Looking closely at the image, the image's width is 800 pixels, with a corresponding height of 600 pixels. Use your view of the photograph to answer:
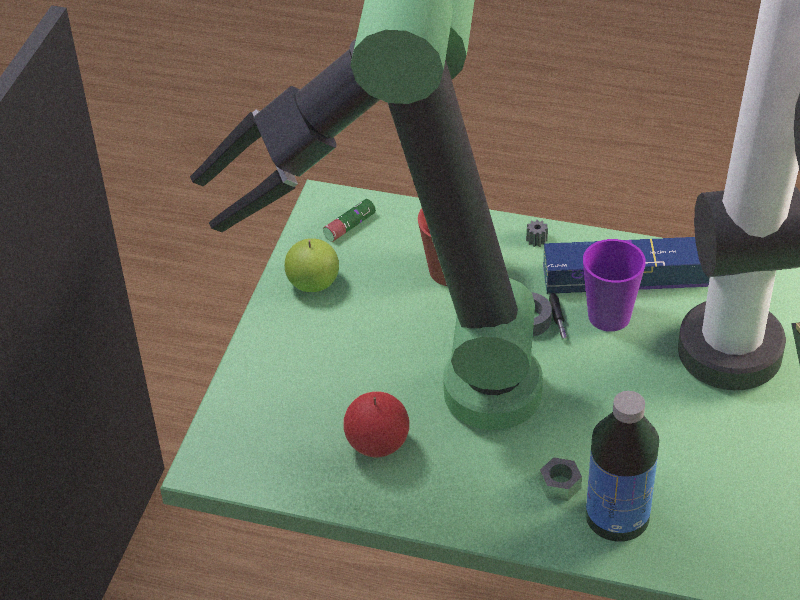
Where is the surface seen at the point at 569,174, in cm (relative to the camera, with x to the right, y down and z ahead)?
(32.0, -23.7, 310.0)

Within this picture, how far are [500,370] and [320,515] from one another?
9.46 inches

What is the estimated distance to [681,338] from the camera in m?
1.818

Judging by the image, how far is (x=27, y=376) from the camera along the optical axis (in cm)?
206.9

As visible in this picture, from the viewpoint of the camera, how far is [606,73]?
331.2 centimetres

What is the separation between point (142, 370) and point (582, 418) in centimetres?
89.4

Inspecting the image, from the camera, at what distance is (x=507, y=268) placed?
6.394 feet

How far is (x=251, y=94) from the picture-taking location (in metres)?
3.300

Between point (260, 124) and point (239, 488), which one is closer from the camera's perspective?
point (260, 124)

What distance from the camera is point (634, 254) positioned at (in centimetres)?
184.3

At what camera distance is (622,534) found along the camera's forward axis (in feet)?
5.442

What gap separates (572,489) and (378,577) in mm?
833

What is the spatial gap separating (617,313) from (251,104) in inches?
62.35

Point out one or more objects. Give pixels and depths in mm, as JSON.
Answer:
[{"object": "nut", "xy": [560, 487], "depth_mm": 1692}, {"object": "battery", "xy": [349, 220], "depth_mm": 1989}]

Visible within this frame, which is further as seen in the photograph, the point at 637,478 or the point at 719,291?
the point at 719,291

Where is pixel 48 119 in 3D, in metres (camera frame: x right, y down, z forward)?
(-0.428, -0.220, 2.000)

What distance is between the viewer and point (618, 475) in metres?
1.592

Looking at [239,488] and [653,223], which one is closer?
[239,488]
